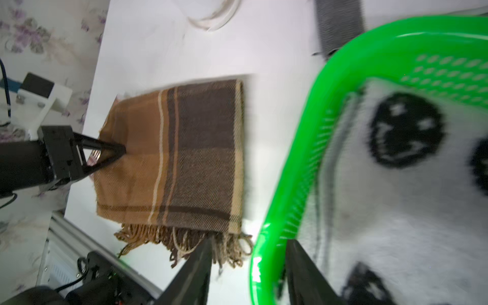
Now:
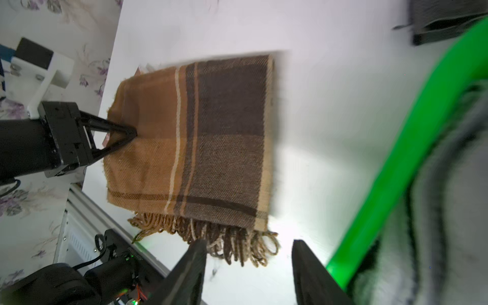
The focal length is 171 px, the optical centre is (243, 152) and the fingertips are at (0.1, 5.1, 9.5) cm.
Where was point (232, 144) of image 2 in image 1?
[209, 156]
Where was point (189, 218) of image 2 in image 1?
[171, 226]
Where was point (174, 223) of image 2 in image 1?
[157, 232]
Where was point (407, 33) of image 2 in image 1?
[322, 58]
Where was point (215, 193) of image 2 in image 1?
[194, 201]
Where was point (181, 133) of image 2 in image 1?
[163, 149]
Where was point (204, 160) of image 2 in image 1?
[184, 172]
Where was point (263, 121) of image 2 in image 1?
[233, 136]
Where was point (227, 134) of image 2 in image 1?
[204, 148]
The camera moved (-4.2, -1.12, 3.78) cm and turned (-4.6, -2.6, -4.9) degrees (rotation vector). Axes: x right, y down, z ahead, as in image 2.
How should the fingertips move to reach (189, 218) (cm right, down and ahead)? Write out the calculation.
In image 1: (171, 226)
Lens distortion: small
Without the rotation = (171, 226) rotated by (4.6, 2.6, 4.9) degrees = (177, 203)
Shift in y = 203 − 218 = -15 px
Pixels from centre = 203 − 152 = 51 px
Depth = (focal length × move down − pixels from centre × move ahead) / shift = (171 × (-1.12) − 51 × 3.78) / (-15) = (-191.52 − 192.78) / (-15) = -384.3 / (-15) = 25.6 cm
Right of the camera ≈ -8.2 cm
Down from the camera ≈ 9.3 cm
From the fingertips = (right, down, depth) − fingertips = (-8.2, 9.3, 25.6) − (0.1, 5.1, 9.5) = (-8.3, 4.2, 16.1) cm
Would the fingertips close on that exact spot? no
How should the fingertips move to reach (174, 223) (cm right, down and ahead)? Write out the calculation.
In image 1: (157, 232)
Lens distortion: small
Without the rotation = (157, 232) rotated by (4.6, 2.6, 4.9) degrees = (163, 208)
Shift in y = 208 − 223 = -15 px
Pixels from centre = 208 − 152 = 56 px
Depth = (focal length × move down − pixels from centre × move ahead) / shift = (171 × (-1.12) − 56 × 3.78) / (-15) = (-191.52 − 211.68) / (-15) = -403.2 / (-15) = 26.9 cm
Right of the camera ≈ -11.0 cm
Down from the camera ≈ 10.4 cm
From the fingertips = (right, down, depth) − fingertips = (-11.0, 10.4, 26.9) − (0.1, 5.1, 9.5) = (-11.1, 5.3, 17.4) cm
Would the fingertips close on that exact spot? no
